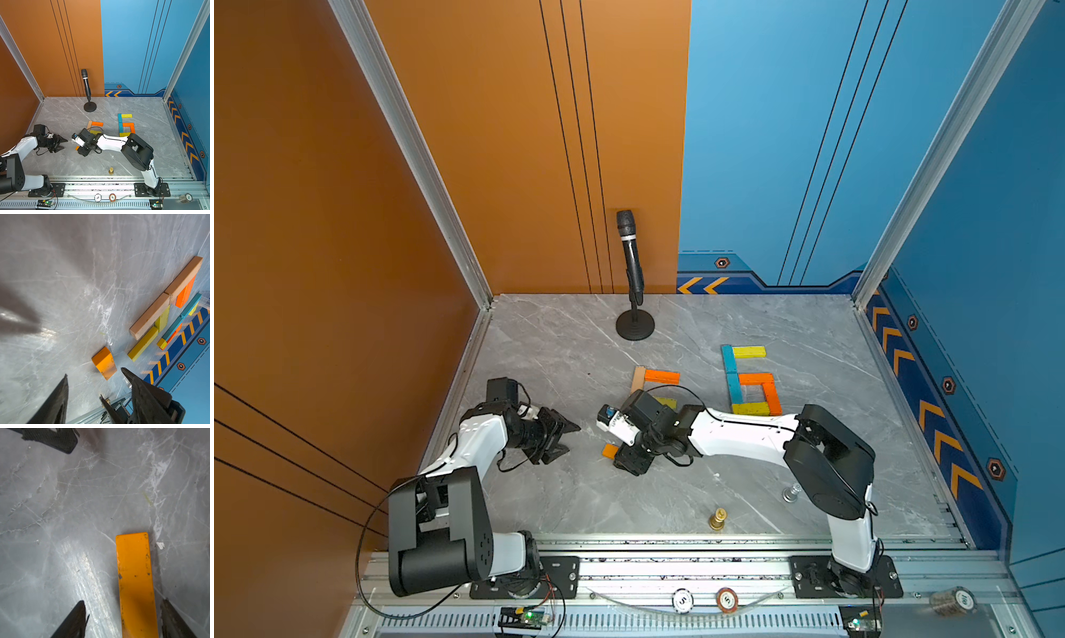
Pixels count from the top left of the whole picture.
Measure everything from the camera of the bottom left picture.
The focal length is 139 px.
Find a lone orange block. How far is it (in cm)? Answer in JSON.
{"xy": [135, 580], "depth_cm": 11.3}
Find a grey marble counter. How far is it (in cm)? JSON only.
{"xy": [37, 505], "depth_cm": 15.5}
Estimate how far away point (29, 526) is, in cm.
15.3
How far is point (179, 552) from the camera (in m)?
0.125
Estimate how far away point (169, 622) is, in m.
0.078
